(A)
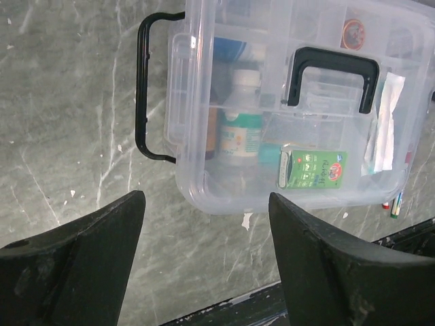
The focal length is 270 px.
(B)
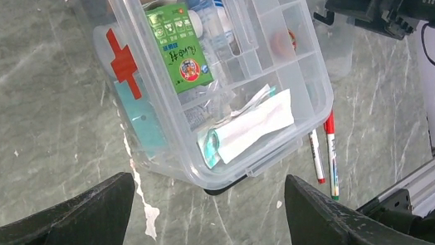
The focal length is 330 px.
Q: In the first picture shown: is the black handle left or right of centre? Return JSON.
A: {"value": "left"}
